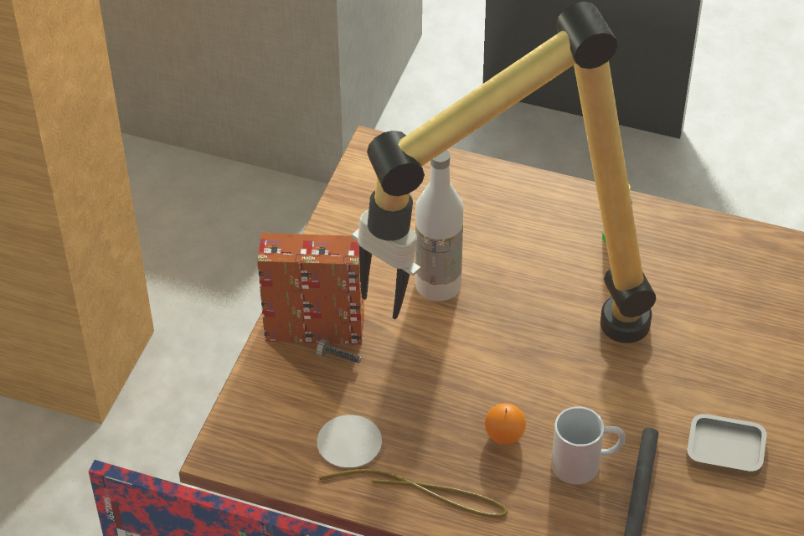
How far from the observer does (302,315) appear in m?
2.92

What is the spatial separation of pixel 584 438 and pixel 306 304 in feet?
1.58

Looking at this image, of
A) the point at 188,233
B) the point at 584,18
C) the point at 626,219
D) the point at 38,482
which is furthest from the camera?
the point at 188,233

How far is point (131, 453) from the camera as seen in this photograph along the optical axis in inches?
149.48

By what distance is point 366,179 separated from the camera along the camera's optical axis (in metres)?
3.22

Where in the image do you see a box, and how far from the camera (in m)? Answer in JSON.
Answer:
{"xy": [311, 288], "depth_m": 2.872}

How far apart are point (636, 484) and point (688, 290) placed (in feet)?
1.39

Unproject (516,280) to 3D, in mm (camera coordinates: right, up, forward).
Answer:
(190, -22, 3060)

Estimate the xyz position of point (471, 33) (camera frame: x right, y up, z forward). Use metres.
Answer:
(0.174, 0.592, 4.653)

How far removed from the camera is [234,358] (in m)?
3.96

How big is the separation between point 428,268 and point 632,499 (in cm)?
51.2

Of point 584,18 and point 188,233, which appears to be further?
point 188,233

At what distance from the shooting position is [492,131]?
4.42m

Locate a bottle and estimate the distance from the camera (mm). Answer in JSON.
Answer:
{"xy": [439, 234], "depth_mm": 2911}

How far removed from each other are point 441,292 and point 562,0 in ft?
4.55

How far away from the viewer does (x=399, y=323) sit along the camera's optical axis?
300.0 cm

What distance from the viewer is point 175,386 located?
3.91 meters

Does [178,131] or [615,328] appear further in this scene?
[178,131]

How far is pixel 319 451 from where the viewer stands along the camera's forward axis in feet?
9.27
